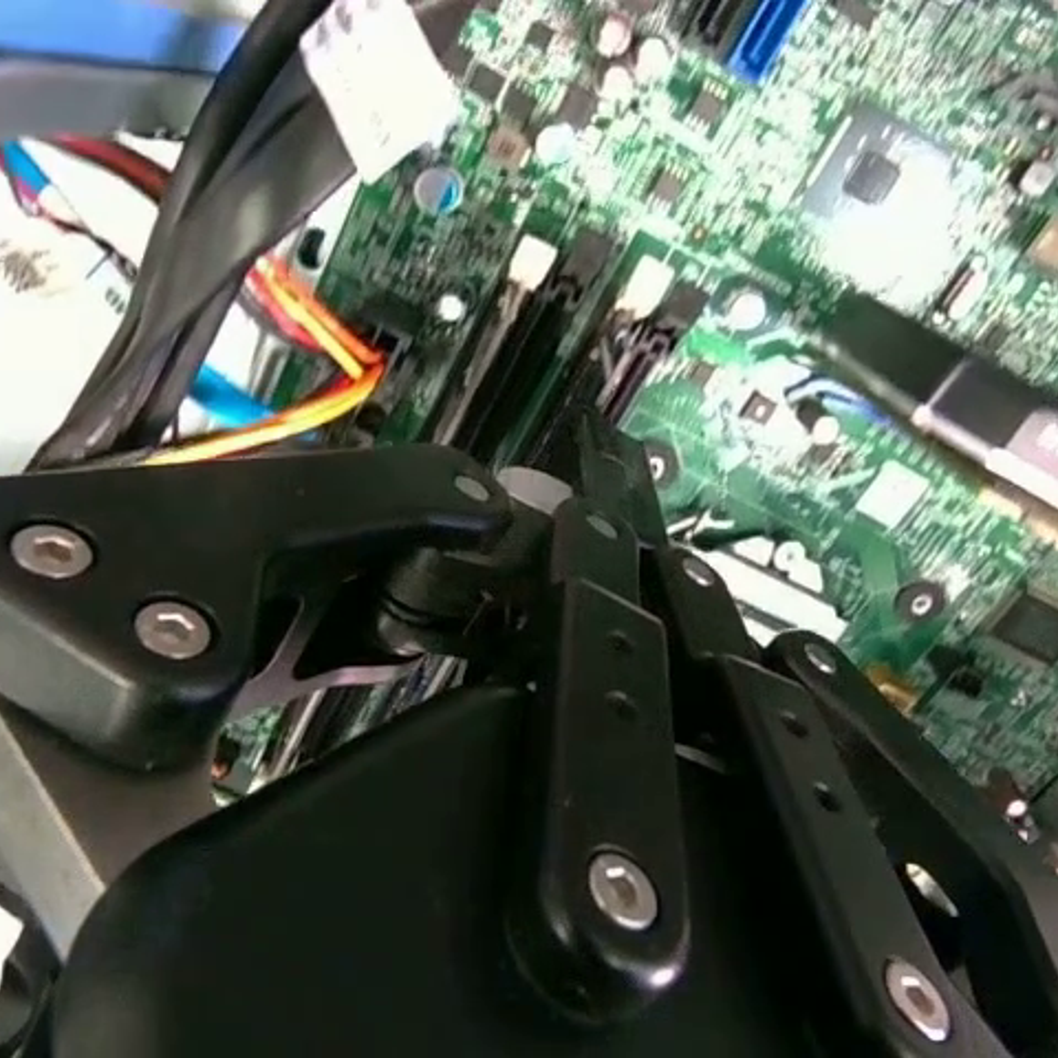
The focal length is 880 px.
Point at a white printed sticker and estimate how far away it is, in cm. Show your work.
Location: (380, 76)
Opposite edges: (326, 105), (433, 51)
Apparent span = √((433 - 326)² + (105 - 51)²) = 120 px
Actual span ≈ 1.4 cm
Depth = focal length × actual span / apparent span = 880 × 1.4 / 120 = 10.3 cm
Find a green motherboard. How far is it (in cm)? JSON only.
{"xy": [1006, 633], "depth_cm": 20.9}
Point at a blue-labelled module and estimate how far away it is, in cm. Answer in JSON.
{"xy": [148, 34], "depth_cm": 9.9}
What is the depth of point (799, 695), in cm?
10.3
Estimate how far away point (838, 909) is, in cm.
7.2
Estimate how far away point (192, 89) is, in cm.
11.9
